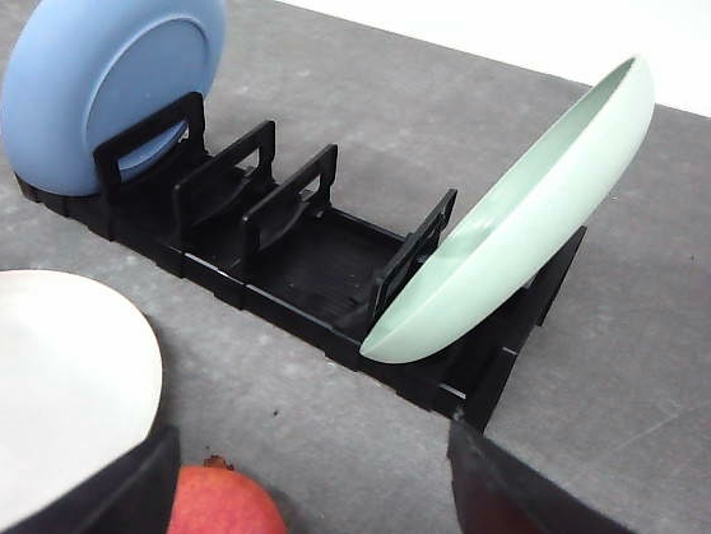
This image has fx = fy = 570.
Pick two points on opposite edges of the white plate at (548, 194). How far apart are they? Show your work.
True span ≈ 16.1 cm
Edges: (388, 362), (651, 85)
Span in pixels = sqrt((651 - 388)^2 + (362 - 85)^2) = 382 px
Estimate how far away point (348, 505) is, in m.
0.30
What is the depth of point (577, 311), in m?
0.40
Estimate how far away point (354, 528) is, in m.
0.29
